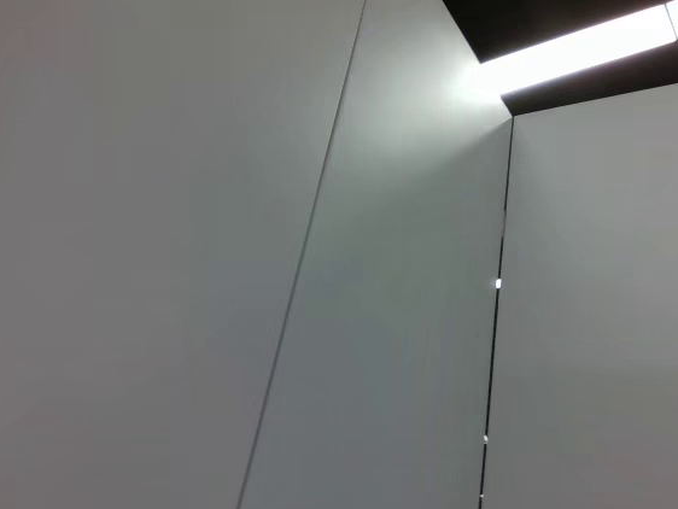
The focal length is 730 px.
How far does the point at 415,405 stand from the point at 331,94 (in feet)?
1.07

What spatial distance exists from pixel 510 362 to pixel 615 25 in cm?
204.5

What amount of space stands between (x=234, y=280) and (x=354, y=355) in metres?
0.17

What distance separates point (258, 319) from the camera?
0.57 m

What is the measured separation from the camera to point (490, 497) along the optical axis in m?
0.85

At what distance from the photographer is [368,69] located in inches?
30.28

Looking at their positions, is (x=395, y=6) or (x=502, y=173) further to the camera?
(x=502, y=173)

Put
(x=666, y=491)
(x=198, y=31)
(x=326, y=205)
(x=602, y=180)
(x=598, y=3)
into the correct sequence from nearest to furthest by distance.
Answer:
1. (x=198, y=31)
2. (x=326, y=205)
3. (x=666, y=491)
4. (x=602, y=180)
5. (x=598, y=3)

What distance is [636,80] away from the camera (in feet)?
9.42

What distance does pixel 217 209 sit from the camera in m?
0.54

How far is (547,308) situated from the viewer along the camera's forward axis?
947mm

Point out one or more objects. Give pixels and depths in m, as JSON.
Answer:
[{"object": "light strip", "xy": [590, 44], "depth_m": 2.708}]

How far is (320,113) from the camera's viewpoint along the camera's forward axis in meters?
0.68

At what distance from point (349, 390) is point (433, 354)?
0.585ft

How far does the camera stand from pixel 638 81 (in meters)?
2.88

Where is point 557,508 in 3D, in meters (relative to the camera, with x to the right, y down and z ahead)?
(0.235, 0.274, 0.810)

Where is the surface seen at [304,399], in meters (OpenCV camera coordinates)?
(-0.028, 0.119, 0.601)

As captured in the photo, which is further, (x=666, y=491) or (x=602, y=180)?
(x=602, y=180)
